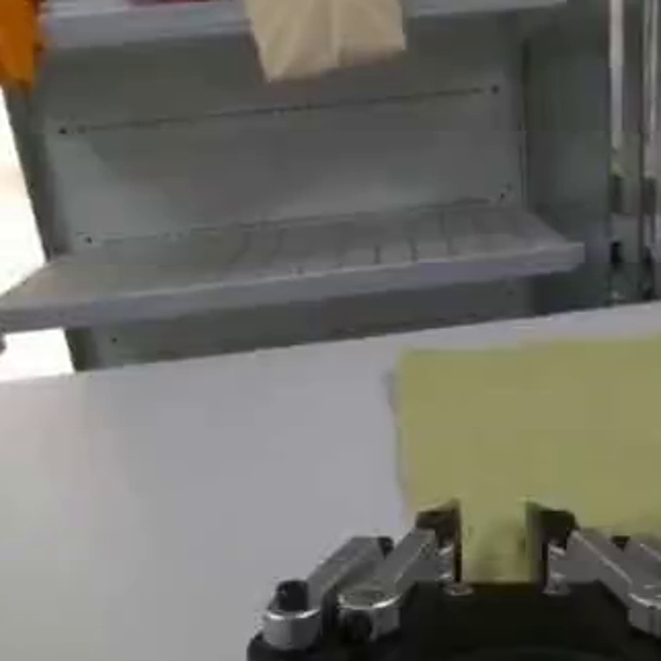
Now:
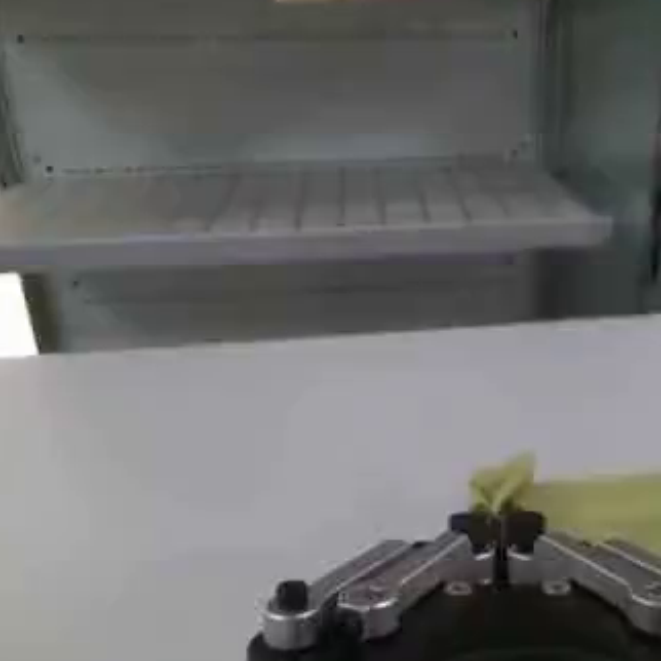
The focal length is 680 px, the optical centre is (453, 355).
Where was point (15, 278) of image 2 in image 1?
[60, 331]
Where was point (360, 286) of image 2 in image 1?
[370, 326]
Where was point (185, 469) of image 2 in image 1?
[164, 438]
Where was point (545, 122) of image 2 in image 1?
[528, 164]
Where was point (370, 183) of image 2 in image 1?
[370, 231]
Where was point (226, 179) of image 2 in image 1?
[243, 237]
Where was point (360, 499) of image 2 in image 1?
[290, 449]
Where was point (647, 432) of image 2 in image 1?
[528, 394]
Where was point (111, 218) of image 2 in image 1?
[141, 276]
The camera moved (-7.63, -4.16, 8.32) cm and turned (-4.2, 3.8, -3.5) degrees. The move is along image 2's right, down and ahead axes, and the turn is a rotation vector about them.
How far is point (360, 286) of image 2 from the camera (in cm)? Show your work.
In image 1: (370, 326)
Lens distortion: small
Corrected for the turn = (370, 326) rotated by (4.2, -3.8, 3.5) degrees = (327, 269)
Shift in x = 327 - 360 = -33 px
Pixels from centre = 327 - 453 = -126 px
Depth = (focal length * move right - pixels from centre * move ahead) / shift = (680 * (-7.63) - (-126) * 8.32) / (-33) = (-5188.4 - (-1048.32)) / (-33) = -4140.08 / (-33) = 125.5 cm
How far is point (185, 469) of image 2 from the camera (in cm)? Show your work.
In image 1: (164, 438)
Lens distortion: small
Corrected for the turn = (164, 438) rotated by (4.2, -3.8, 3.5) degrees = (108, 370)
Shift in y = 370 - 469 = -99 px
Pixels from centre = 370 - 355 = 15 px
Depth = (focal length * move down - pixels from centre * move ahead) / shift = (680 * (-4.16) - 15 * 8.32) / (-99) = (-2828.8 - 124.8) / (-99) = -2953.6 / (-99) = 29.8 cm
